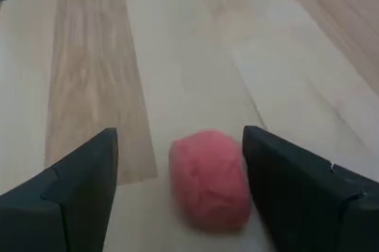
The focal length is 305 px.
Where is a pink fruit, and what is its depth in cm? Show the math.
Pixel: (210, 178)
Endpoints: (201, 131), (217, 232)
Size in the image = √((217 - 201)² + (232 - 131)²) = 102 px
Real size ≈ 3.3 cm
Distance from the camera = focal length × real size / size in the image = 305 × 3.3 / 102 = 9.9 cm
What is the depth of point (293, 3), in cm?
15.6
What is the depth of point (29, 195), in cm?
6.0
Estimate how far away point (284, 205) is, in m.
0.080
